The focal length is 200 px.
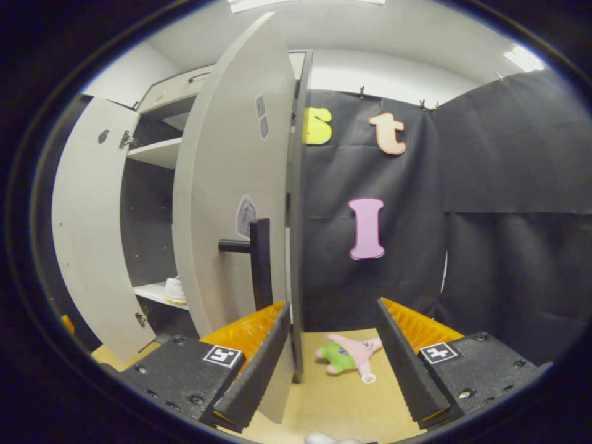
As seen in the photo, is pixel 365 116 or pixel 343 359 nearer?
pixel 343 359

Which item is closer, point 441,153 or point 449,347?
point 449,347

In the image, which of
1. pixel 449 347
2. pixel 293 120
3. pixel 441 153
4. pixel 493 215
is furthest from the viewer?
pixel 441 153

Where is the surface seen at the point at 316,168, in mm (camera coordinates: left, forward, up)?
(-92, 899, 286)

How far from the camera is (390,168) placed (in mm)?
840

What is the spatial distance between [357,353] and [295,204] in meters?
0.62

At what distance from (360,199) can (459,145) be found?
597 mm

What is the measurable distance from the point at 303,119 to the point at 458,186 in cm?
80.0

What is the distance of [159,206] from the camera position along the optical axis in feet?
1.95

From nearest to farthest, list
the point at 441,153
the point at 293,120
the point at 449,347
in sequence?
the point at 449,347 → the point at 293,120 → the point at 441,153

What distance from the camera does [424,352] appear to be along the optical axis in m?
0.06

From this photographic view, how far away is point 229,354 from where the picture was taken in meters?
0.07

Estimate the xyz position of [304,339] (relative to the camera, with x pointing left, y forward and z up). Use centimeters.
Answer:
(-2.0, 77.0, -61.9)

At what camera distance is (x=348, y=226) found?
87.4cm

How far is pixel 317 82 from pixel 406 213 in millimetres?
965

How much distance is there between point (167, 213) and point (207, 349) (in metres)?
0.75

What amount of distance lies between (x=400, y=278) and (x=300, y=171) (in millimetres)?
817

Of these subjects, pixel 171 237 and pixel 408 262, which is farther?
pixel 408 262

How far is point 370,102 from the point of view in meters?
0.84

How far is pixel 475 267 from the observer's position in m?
0.56

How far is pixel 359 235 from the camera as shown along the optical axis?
86.4 centimetres

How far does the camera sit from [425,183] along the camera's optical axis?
31.59 inches

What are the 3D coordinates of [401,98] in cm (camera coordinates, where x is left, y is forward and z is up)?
(-56.7, 80.4, 82.8)
